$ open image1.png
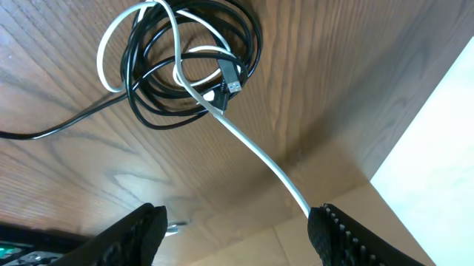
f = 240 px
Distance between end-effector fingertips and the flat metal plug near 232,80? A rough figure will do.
16 centimetres
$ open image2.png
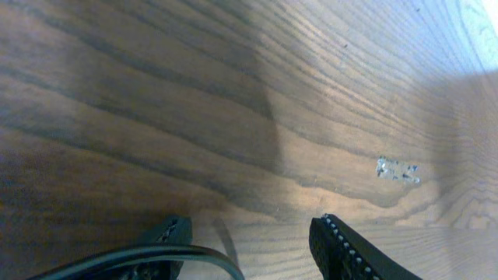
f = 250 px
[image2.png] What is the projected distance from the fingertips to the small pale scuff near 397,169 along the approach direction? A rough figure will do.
11 centimetres
